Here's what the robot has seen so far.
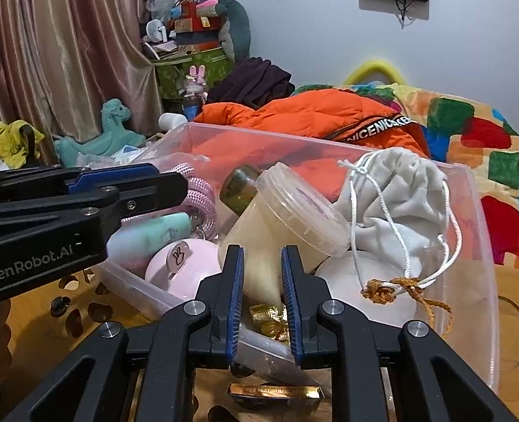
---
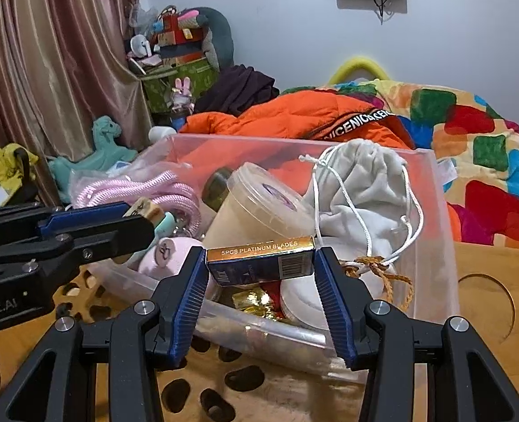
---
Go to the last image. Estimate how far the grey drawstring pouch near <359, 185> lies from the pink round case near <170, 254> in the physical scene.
136mm
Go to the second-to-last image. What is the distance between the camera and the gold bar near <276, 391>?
121mm
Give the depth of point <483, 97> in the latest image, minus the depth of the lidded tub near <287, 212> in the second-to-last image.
1021mm
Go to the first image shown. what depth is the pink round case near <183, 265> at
164mm
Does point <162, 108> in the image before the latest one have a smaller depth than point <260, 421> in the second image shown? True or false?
False
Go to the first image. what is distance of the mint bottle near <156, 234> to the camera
180mm
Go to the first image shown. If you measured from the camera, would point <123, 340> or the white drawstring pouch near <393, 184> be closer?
Point <123, 340>
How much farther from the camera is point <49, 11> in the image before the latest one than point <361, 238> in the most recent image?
791mm
